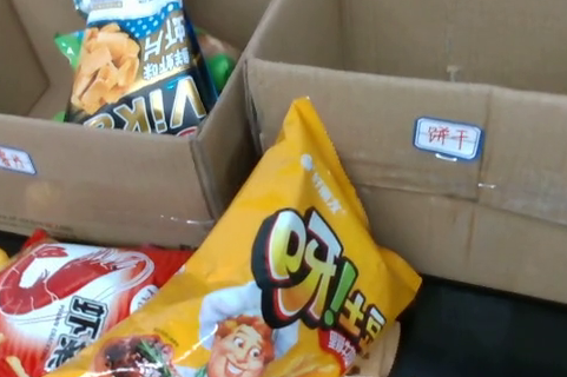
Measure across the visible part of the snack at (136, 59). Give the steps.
Real size ≈ 10.4 cm
Edge pixels: (80, 56), (205, 64)
Size in the image = √((205 - 80)² + (64 - 56)²) = 125 px
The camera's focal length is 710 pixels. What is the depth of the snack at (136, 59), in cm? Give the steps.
Depth = focal length · real size / size in the image = 710 · 10.4 / 125 = 59.1 cm
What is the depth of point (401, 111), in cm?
42.6
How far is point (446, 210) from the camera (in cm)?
48.5
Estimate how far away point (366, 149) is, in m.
0.464
